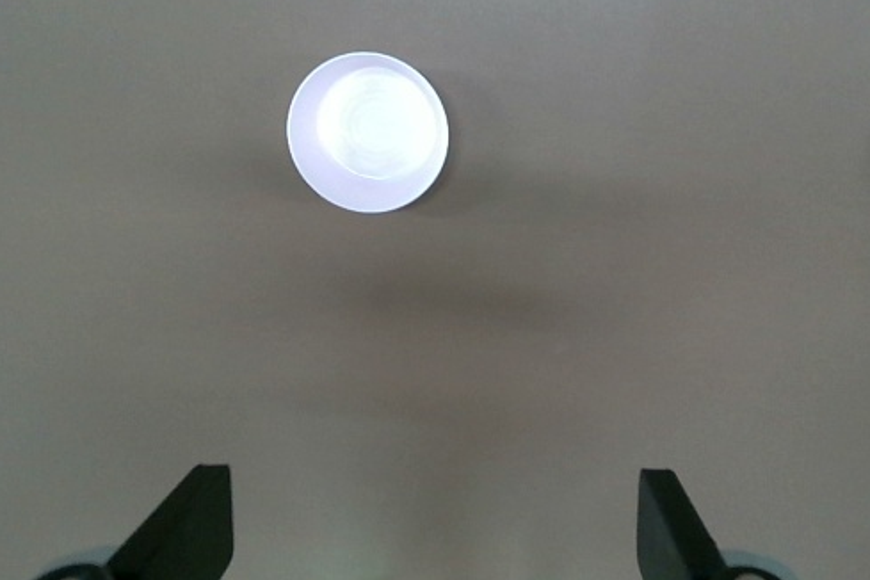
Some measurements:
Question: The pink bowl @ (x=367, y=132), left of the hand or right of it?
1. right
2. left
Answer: 2

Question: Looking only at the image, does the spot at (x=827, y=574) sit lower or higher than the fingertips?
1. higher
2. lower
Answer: 2

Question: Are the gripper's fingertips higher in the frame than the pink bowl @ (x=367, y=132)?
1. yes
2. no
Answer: 2

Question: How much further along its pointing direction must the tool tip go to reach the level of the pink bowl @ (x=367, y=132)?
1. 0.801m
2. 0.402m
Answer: 2

